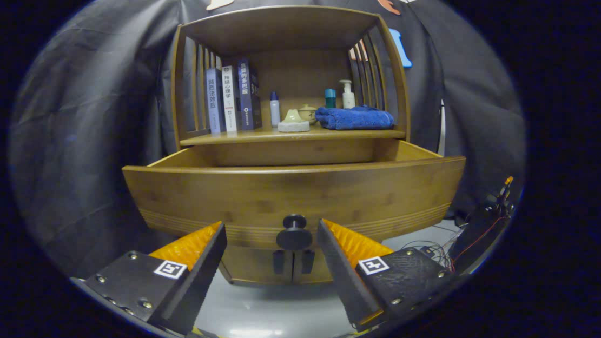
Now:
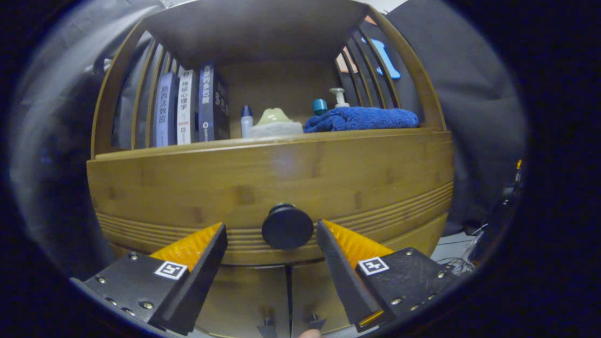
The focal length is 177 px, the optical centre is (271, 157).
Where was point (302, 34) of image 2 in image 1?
[319, 34]
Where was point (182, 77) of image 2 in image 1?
[223, 72]
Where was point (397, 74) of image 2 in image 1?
[409, 63]
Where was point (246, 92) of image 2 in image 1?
[273, 77]
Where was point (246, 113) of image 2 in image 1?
[274, 97]
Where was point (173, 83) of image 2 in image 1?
[217, 77]
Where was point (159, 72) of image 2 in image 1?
[204, 67]
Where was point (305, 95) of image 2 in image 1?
[322, 81]
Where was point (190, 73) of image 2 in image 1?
[229, 68]
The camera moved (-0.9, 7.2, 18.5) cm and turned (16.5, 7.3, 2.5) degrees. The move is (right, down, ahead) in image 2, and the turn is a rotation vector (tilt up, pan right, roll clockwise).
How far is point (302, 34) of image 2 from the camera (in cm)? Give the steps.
Same point in image 1: (319, 34)
Lens distortion: too large to triangulate
Depth by eye ≈ 38.4 cm
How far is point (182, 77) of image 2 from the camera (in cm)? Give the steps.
Same point in image 1: (223, 72)
Lens distortion: too large to triangulate
Depth by eye ≈ 36.3 cm
